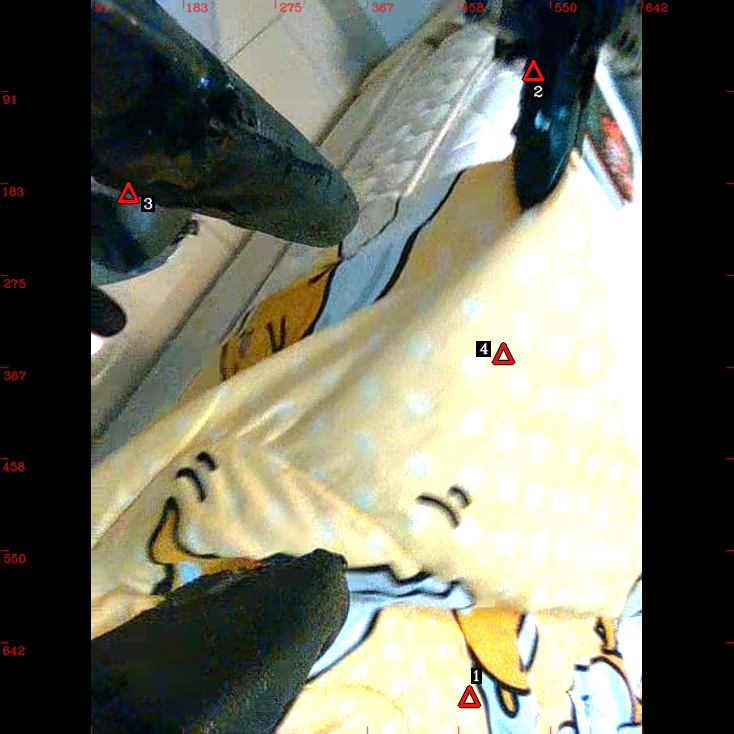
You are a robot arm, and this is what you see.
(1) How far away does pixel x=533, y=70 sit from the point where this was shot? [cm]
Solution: Close to 22.8 cm.
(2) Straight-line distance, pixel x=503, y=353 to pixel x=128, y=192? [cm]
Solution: Somewhere around 18.4 cm.
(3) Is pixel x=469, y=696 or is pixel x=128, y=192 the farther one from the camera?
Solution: The farther one is pixel x=469, y=696.
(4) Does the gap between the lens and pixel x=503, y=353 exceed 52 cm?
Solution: no
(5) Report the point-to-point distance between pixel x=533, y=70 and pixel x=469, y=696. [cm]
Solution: It comes to 39.9 cm.
